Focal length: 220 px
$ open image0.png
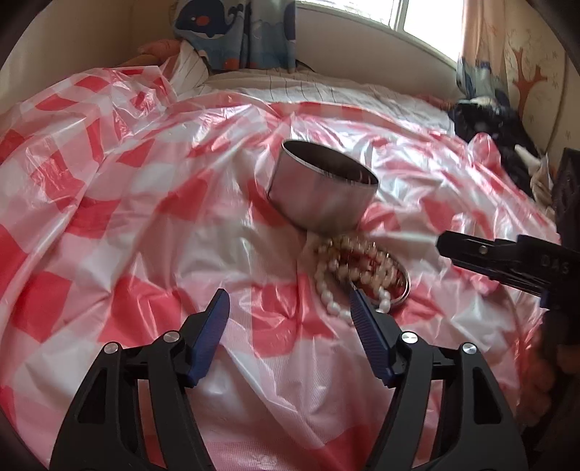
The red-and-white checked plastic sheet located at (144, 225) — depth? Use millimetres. 138
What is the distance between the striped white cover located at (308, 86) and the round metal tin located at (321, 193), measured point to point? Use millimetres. 706
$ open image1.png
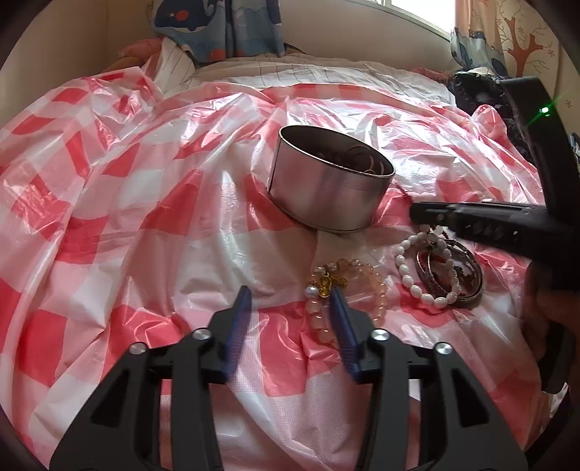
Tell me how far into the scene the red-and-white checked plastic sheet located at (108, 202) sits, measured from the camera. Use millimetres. 163
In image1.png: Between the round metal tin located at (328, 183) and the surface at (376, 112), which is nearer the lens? round metal tin located at (328, 183)
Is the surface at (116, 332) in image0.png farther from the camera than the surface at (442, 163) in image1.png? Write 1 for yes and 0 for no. 0
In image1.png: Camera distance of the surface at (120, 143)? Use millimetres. 263
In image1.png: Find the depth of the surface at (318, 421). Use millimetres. 68
